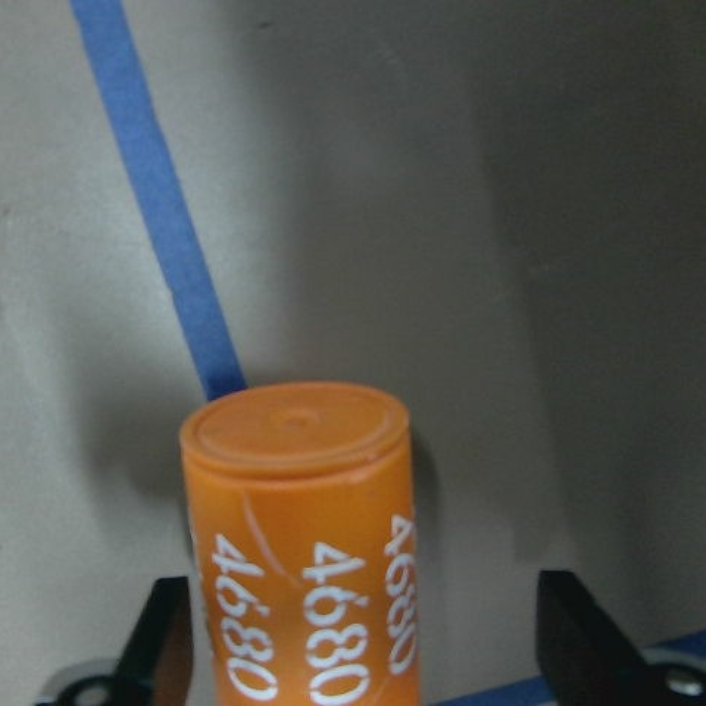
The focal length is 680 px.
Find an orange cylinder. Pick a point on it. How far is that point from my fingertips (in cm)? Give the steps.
Where the fingertips would meet: at (360, 600), depth ≈ 16.0 cm
Orange cylinder: at (300, 496), depth ≈ 11.9 cm
Ahead = object depth - fingertip depth = 11.9 - 16.0 = -4.1 cm
Right of the fingertips ≈ -1.4 cm
Down from the fingertips ≈ -3.3 cm
Distance = √(ahead² + right² + down²) = √((-4.1)² + (-1.4)² + (-3.3)²) = 5.4 cm
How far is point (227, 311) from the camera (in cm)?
15.7
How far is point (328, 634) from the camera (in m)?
0.12
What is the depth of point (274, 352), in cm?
16.1
